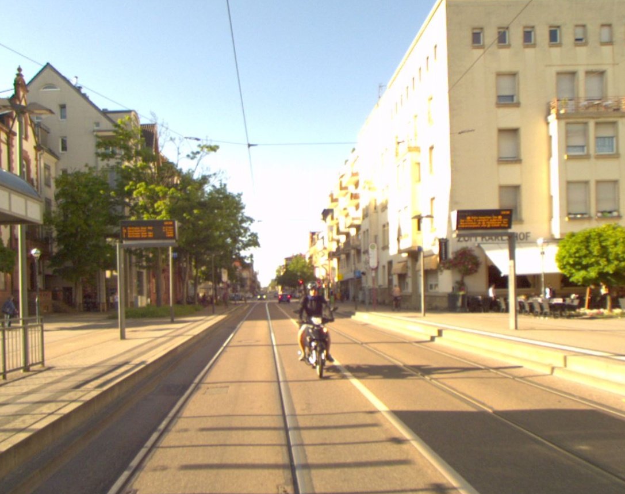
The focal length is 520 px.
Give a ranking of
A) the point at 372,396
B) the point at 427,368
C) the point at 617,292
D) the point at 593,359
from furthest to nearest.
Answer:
1. the point at 617,292
2. the point at 427,368
3. the point at 593,359
4. the point at 372,396

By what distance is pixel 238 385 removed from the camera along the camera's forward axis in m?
8.99

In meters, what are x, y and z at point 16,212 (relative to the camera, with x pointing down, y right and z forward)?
(-0.39, -3.46, 5.84)

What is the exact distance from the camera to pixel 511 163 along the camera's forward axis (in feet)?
105

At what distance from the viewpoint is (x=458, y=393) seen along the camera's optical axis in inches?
323

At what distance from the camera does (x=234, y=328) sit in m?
23.2

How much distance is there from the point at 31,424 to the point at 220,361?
7.32 metres

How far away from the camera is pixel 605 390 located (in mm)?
7628

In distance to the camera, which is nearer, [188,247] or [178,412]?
[178,412]

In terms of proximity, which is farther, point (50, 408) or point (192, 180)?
point (192, 180)

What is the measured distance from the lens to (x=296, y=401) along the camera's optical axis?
7.77 m

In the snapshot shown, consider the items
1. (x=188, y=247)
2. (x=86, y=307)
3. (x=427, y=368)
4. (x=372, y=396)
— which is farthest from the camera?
(x=86, y=307)

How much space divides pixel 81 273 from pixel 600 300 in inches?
1383

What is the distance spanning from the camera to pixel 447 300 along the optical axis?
3193 centimetres

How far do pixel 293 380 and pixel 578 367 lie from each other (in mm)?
4711

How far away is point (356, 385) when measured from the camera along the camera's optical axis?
8771 mm

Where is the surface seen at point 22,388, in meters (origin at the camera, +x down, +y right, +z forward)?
(2.18, -4.51, 7.53)

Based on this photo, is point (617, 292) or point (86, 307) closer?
point (617, 292)

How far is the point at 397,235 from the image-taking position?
44334 millimetres

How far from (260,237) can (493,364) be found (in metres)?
60.4

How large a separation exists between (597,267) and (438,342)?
44.5ft

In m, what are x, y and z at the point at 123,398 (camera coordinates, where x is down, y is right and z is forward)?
(2.16, -2.71, 7.08)

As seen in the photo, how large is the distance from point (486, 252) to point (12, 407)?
94.6 feet
